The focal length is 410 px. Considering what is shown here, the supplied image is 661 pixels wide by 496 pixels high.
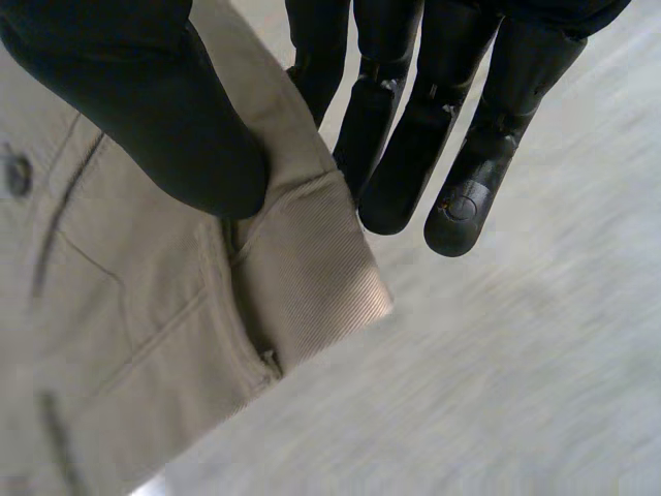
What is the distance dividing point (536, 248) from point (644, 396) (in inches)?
8.77

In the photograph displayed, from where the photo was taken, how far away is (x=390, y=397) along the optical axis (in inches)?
21.09

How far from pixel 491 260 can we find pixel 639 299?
0.197 meters

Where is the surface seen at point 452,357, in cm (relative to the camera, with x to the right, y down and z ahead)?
(16.9, 15.0, 54.4)

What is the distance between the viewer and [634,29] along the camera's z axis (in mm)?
604

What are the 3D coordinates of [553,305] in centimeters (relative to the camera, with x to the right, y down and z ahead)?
(30.8, 8.3, 55.1)

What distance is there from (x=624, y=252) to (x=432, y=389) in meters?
0.329

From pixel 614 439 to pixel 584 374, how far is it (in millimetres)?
80

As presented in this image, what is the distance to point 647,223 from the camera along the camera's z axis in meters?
0.571

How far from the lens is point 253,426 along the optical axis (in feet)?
1.772

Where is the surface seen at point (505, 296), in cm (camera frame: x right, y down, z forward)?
(24.7, 7.1, 56.0)

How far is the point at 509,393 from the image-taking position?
52.4cm

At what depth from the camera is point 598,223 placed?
574 mm

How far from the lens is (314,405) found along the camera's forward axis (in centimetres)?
54.1

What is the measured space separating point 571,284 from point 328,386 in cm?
36.0

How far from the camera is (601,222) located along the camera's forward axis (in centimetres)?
57.5

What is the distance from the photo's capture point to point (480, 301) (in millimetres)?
561

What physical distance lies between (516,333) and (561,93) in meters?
0.373
